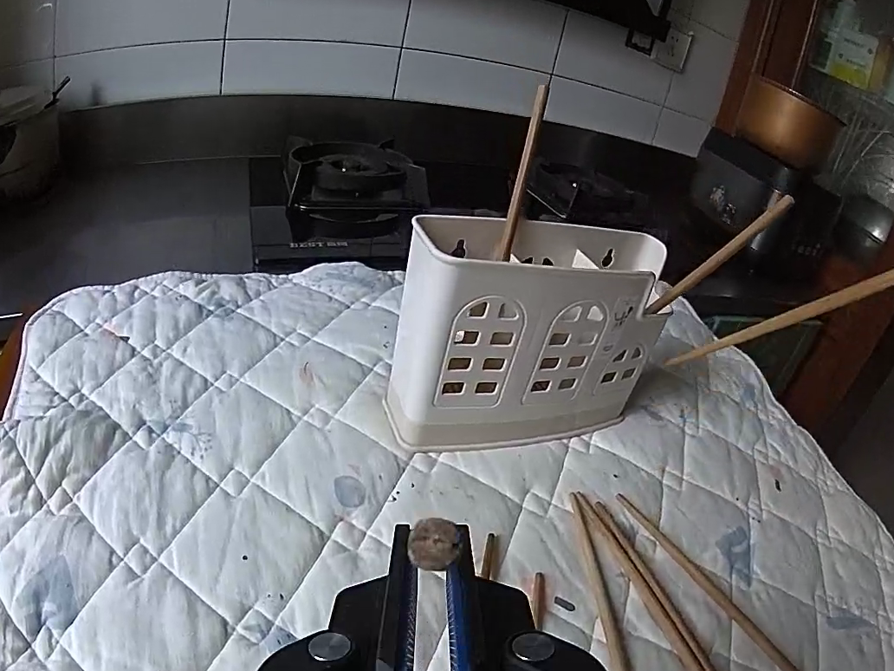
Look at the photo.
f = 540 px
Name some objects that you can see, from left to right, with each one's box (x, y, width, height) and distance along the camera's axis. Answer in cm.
- black gas stove: [249, 139, 260, 132], 70.6 cm
- white plastic utensil holder: [386, 215, 282, 236], 32.7 cm
- copper pot: [735, 75, 109, 95], 74.4 cm

